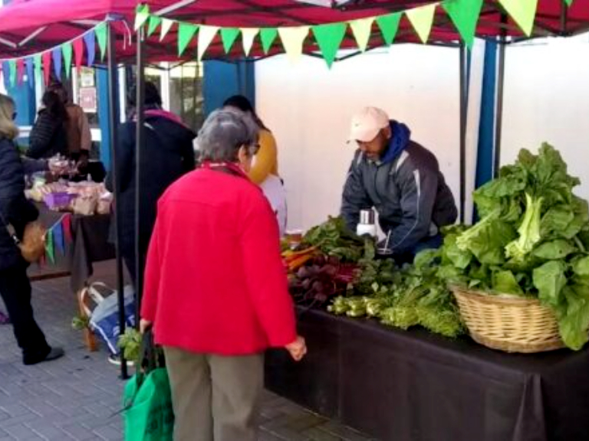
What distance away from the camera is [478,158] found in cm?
709

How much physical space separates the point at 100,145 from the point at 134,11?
337 inches

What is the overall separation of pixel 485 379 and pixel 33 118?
13385 mm

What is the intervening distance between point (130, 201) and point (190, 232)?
209 cm

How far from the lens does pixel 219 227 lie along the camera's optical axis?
109 inches

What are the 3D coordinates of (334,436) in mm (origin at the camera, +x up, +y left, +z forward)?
(-1098, -204, 3926)

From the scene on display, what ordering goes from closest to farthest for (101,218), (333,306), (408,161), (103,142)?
1. (333,306)
2. (408,161)
3. (101,218)
4. (103,142)

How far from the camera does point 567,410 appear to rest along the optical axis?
2609mm

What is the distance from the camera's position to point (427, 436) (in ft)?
9.52

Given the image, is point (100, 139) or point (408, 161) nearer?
point (408, 161)

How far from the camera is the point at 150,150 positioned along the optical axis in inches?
186

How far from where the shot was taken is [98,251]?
5676 millimetres

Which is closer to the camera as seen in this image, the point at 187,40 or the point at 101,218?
the point at 187,40

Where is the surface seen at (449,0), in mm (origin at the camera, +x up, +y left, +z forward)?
(786, -554, 2762)

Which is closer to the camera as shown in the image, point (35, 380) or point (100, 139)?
point (35, 380)

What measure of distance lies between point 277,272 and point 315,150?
20.1ft

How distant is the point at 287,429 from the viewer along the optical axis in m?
4.02

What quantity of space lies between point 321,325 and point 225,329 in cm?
58

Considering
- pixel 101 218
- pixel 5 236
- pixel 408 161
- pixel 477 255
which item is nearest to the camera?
pixel 477 255

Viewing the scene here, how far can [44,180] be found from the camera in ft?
21.7

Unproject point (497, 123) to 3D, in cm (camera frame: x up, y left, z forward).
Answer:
(69, -145, 555)

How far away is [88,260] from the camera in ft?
18.3

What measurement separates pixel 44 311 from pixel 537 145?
4.39 metres
